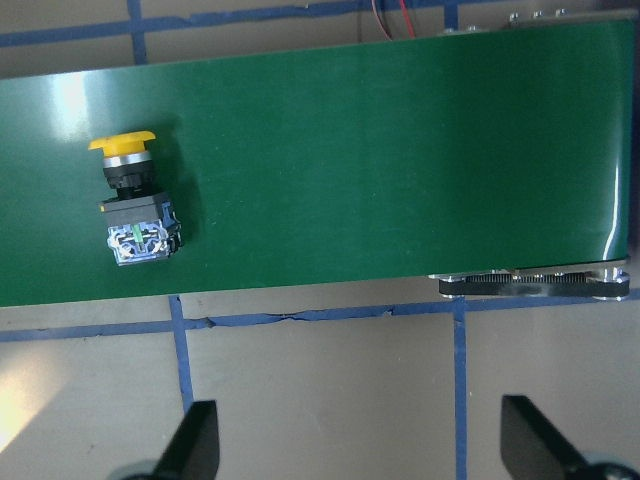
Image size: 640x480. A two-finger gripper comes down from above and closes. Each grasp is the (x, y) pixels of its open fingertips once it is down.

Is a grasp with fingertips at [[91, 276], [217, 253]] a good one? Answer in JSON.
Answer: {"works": false, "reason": "slips"}

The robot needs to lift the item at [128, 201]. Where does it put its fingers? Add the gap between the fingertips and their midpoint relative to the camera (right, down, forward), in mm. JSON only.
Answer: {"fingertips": [[89, 209], [182, 187]], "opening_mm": 63, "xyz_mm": [-119, -27, 298]}

